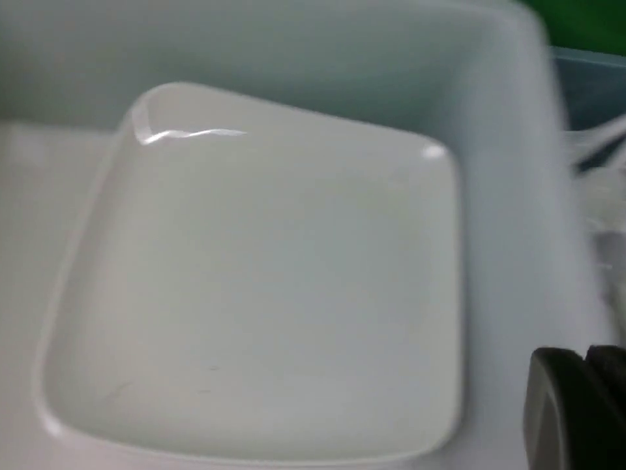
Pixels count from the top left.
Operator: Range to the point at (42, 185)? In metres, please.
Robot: The distance from the camera to the point at (42, 185) is 0.413 metres.
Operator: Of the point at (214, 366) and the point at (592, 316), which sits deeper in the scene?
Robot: From the camera's viewpoint, the farther of the point at (214, 366) and the point at (592, 316) is the point at (214, 366).
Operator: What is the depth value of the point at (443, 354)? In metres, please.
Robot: Along the camera's viewing axis, the point at (443, 354) is 0.374 metres out.
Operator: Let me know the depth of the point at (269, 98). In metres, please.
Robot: The z-distance from the camera to the point at (269, 98) is 0.426 metres.
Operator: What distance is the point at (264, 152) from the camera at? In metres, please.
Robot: The distance from the camera to the point at (264, 152) is 0.406 metres.
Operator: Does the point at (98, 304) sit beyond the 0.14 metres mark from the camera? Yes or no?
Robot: yes
